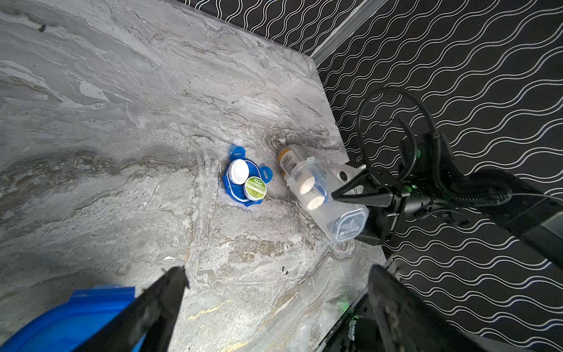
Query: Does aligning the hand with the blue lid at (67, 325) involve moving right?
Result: no
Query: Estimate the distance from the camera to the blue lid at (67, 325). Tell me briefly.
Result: The camera is 112 mm from the blue lid at (67, 325).
